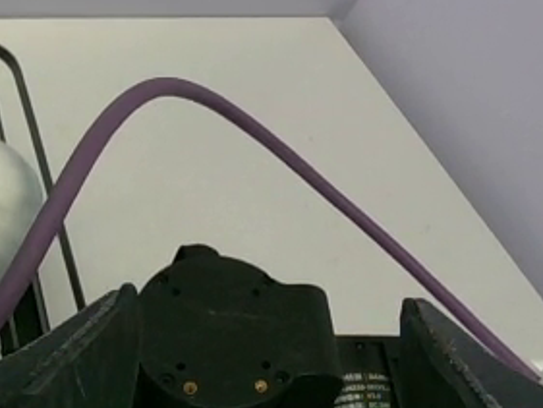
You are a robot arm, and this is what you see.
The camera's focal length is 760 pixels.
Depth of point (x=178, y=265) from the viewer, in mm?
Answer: 253
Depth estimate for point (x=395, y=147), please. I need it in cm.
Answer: 100.5
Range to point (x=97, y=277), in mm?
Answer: 640
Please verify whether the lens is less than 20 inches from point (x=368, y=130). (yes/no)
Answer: no
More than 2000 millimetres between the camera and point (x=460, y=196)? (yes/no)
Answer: no
